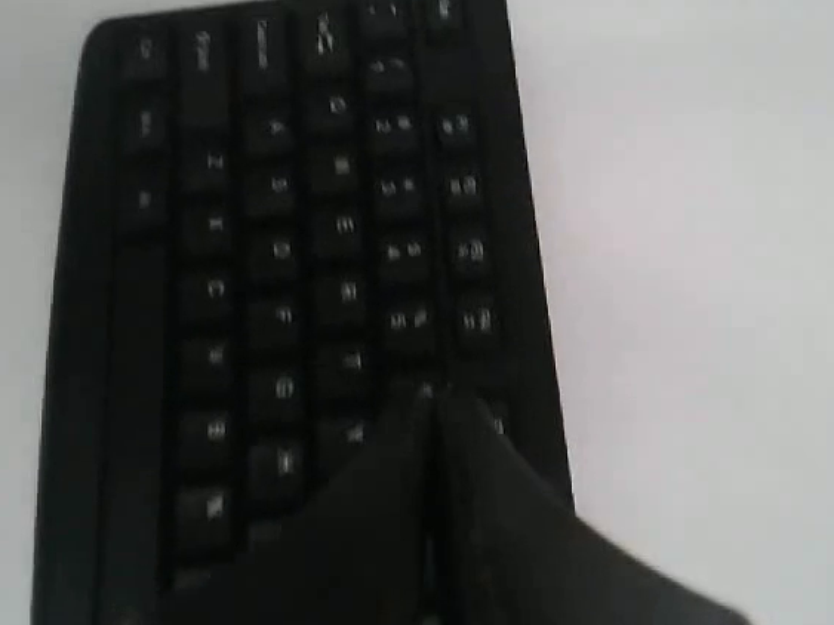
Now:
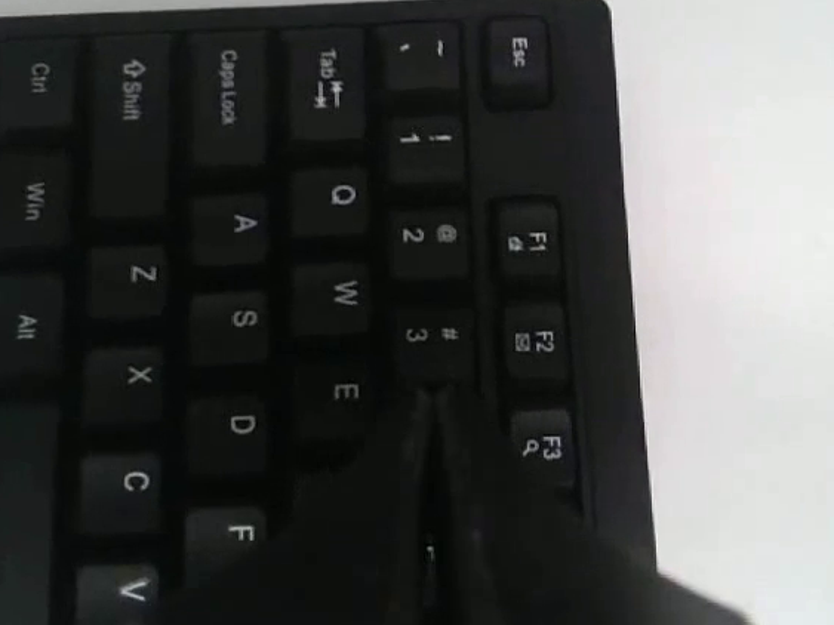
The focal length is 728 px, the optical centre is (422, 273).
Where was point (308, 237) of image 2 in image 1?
[317, 130]
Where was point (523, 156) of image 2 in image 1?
[451, 72]
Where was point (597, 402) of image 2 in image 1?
[506, 216]
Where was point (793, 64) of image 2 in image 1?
[634, 9]
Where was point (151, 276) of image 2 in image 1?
[220, 160]
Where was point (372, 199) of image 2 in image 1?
[356, 104]
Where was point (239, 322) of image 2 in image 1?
[276, 183]
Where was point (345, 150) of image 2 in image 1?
[337, 77]
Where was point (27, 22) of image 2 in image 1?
[134, 19]
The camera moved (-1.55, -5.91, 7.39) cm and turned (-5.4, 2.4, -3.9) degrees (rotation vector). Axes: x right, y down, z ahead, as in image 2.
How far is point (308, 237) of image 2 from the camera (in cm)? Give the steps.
In image 1: (317, 130)
Lens distortion: small
With the camera's turn undone = (317, 130) rotated by (5.4, -2.4, 3.9) degrees = (295, 48)
Disparity in y = 48 - 237 = -189 px
Pixels from centre = 48 - 273 = -225 px
Depth = (focal length × move down - pixels from centre × move ahead) / disparity = (728 × (-5.91) - (-225) × 7.39) / (-189) = (-4302.48 - (-1662.75)) / (-189) = -2639.73 / (-189) = 14.0 cm
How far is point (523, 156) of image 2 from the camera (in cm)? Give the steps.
In image 1: (451, 72)
Lens distortion: small
With the camera's turn undone = (451, 72) rotated by (5.4, -2.4, 3.9) degrees = (437, -2)
Disparity in y = -2 - 156 = -158 px
Pixels from centre = -2 - 273 = -275 px
Depth = (focal length × move down - pixels from centre × move ahead) / disparity = (728 × (-5.91) - (-275) × 7.39) / (-158) = (-4302.48 - (-2032.25)) / (-158) = -2270.23 / (-158) = 14.4 cm
